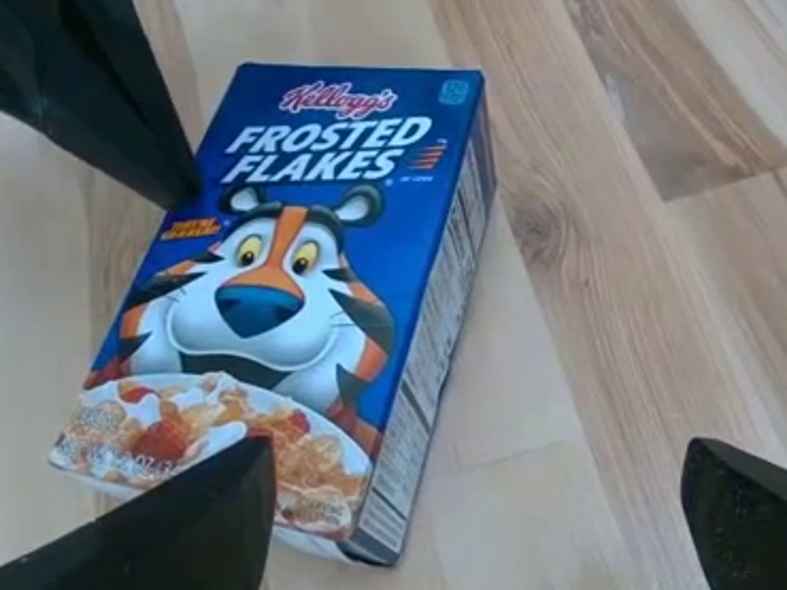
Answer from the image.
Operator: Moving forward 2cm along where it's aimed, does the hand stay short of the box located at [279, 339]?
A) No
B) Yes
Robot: B
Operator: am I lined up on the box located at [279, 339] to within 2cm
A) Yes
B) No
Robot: B
